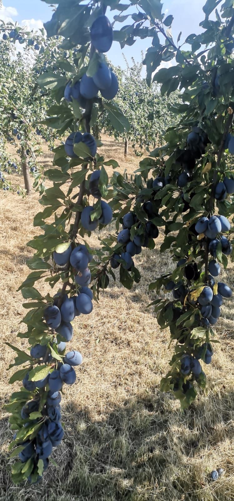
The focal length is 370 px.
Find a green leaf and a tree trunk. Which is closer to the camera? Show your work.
Green leaf: at (117, 117), depth ≈ 52.8 cm
Tree trunk: at (26, 171), depth ≈ 432.8 cm
Compare the depths: 52.8 < 432.8
Closer to the camera: green leaf
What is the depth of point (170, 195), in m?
0.841
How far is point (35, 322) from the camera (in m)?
0.630
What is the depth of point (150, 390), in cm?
157.5
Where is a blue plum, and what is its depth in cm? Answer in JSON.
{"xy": [101, 34], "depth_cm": 44.6}
